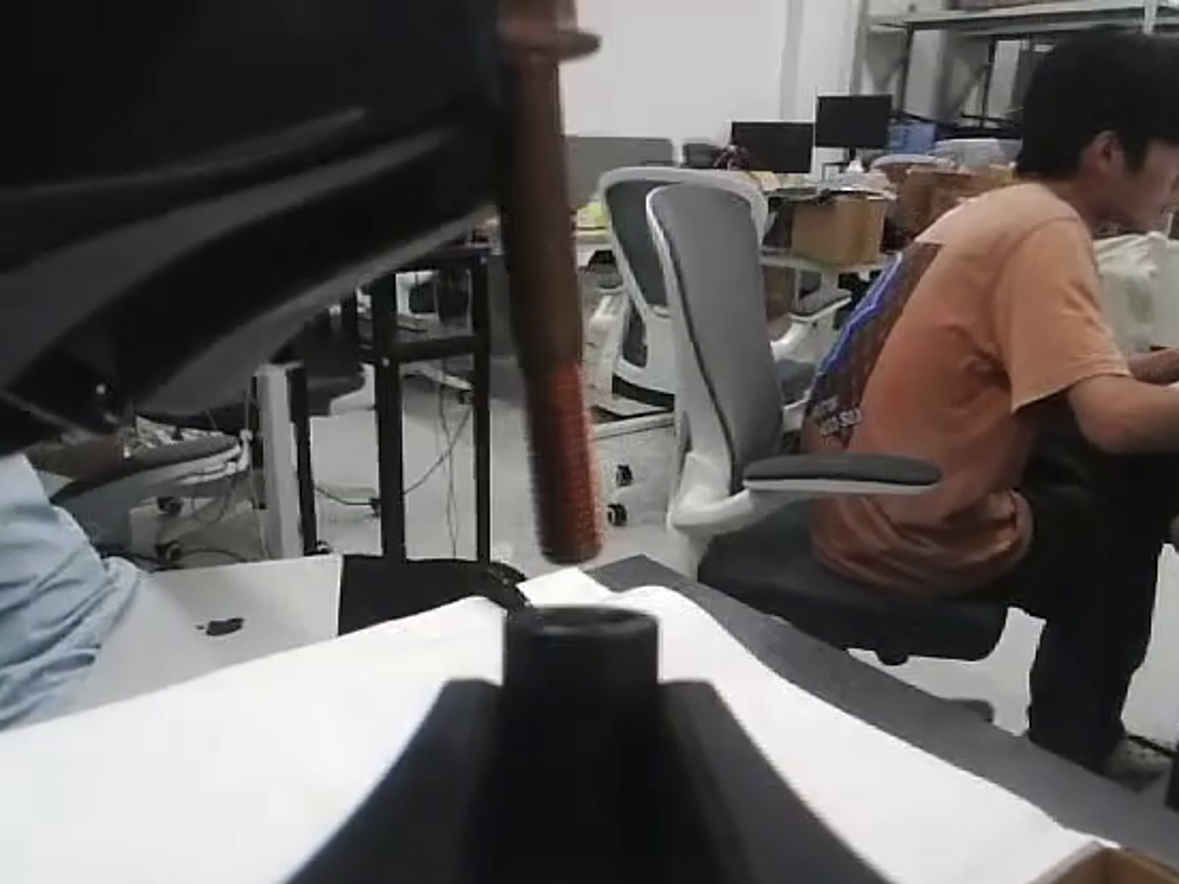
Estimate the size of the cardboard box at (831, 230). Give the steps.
Actual size ≈ 28.8 cm
Edge pixels: (790, 230), (882, 230)
Size in pixels = 882 - 790 = 92 px
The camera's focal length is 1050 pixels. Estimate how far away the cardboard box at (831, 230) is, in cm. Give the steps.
Depth = focal length * actual size / size in pixels = 1050 * 28.8 / 92 = 328.7 cm
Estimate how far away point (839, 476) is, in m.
1.350
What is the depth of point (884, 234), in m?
3.494
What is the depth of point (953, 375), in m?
1.411
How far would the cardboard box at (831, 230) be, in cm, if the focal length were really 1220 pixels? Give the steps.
Depth = focal length * actual size / size in pixels = 1220 * 28.8 / 92 = 381.9 cm
